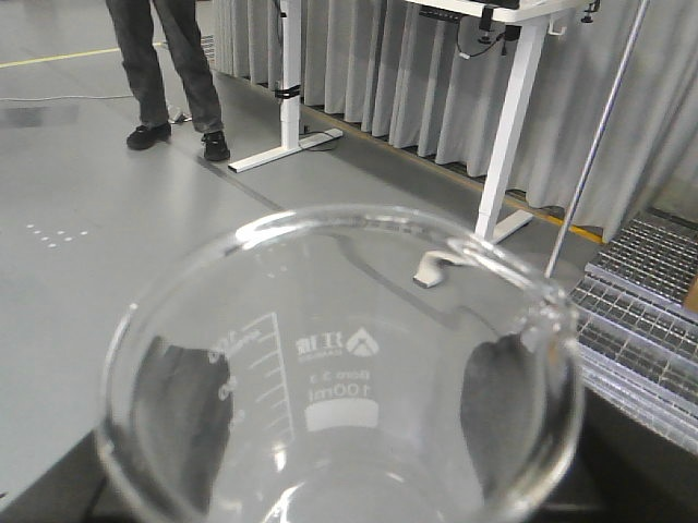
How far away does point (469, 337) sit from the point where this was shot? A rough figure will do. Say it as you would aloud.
Eleven centimetres.

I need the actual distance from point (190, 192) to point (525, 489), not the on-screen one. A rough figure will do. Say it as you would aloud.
Two hundred seventeen centimetres.

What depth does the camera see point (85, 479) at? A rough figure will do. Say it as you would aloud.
Eight centimetres.

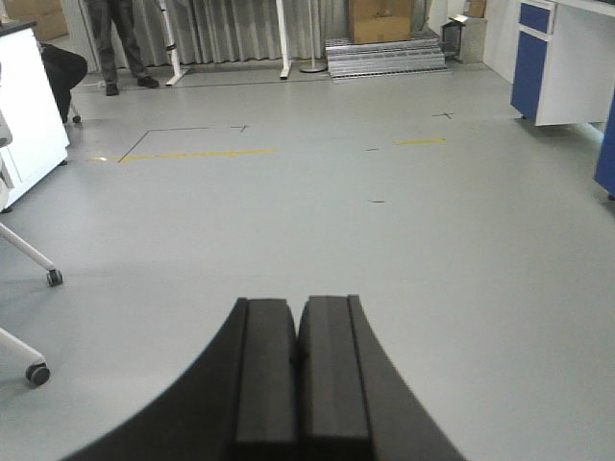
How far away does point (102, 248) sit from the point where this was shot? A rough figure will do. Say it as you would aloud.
One hundred eighty-nine centimetres.

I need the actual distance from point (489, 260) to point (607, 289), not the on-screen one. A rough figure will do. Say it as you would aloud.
Thirty-five centimetres.

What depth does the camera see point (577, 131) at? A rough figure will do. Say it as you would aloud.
Two hundred sixty centimetres.

